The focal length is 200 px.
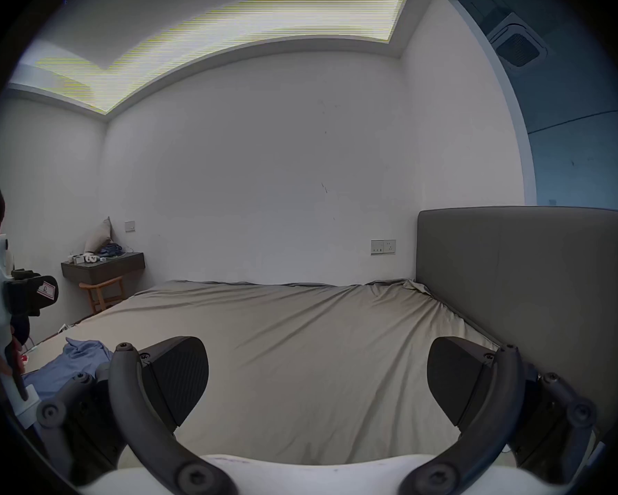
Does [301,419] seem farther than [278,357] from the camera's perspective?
No

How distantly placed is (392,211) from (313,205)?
536 millimetres

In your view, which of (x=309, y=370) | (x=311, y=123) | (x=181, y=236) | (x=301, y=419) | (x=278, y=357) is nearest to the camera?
(x=301, y=419)

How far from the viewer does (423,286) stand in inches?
41.98

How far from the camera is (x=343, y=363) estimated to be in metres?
0.55

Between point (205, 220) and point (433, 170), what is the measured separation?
160.9cm

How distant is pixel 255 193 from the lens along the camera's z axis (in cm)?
126.4

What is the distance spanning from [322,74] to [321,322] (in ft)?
5.42

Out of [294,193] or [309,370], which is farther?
[294,193]

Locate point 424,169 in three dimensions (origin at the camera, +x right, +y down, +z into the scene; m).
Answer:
(0.791, -0.540, 1.140)

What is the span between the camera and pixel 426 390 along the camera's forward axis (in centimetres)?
37.5

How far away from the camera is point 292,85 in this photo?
3.703ft

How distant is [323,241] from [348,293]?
376 millimetres

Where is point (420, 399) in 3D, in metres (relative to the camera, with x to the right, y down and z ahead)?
(0.283, 0.393, 0.350)

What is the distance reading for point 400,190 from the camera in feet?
3.95

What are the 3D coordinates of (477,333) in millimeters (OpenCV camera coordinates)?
(682, 351, 550)

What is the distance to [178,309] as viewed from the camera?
90.4 cm

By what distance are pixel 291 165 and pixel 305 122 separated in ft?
1.08

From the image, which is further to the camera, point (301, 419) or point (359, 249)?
point (359, 249)

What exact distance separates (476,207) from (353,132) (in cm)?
90.8

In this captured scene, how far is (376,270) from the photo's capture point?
51.02 inches

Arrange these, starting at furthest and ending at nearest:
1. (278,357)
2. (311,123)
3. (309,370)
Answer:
(311,123) → (278,357) → (309,370)

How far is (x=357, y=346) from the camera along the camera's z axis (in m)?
0.63
